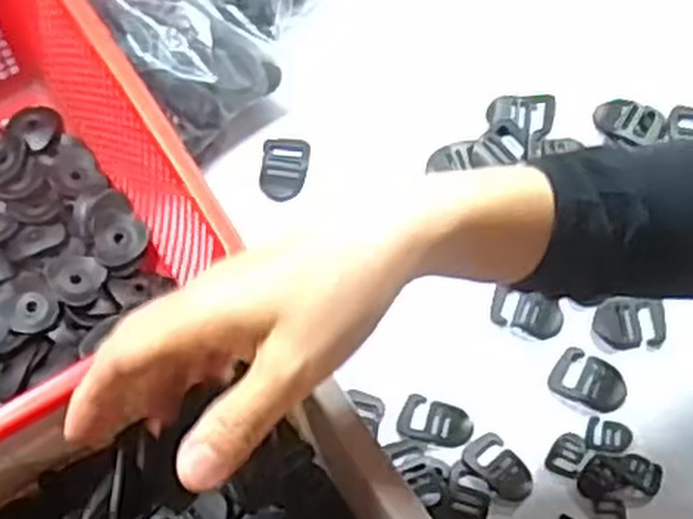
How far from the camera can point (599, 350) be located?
53.8 cm

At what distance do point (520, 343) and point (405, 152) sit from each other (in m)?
0.145

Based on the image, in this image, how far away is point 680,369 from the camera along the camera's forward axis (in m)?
0.542

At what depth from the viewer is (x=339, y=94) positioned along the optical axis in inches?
23.79

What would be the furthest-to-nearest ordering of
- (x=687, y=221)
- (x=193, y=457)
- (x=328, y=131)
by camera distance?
(x=328, y=131) > (x=687, y=221) > (x=193, y=457)

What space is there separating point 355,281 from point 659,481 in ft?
0.961

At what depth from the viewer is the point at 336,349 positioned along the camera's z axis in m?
0.313

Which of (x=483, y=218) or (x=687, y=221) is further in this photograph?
(x=687, y=221)

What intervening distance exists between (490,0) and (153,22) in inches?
9.56

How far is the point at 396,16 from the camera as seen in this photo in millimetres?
634

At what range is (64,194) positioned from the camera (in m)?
0.547

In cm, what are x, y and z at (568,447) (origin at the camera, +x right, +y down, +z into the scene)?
(12.8, 10.9, 51.6)

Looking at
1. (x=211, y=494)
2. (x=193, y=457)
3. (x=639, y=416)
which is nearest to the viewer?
(x=193, y=457)

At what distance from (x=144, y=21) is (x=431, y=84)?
194 mm

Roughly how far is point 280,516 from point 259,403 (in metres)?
0.174

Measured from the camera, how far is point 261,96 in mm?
567

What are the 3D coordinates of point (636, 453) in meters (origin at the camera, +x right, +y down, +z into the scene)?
(0.167, 0.113, 0.518)

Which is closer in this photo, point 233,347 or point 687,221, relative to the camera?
point 233,347

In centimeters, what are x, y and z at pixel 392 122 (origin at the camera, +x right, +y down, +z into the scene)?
(2.9, -9.0, 59.8)

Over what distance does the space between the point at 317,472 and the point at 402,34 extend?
1.037ft

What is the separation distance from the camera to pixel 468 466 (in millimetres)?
505

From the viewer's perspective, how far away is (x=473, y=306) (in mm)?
542

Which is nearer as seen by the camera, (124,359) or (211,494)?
(124,359)
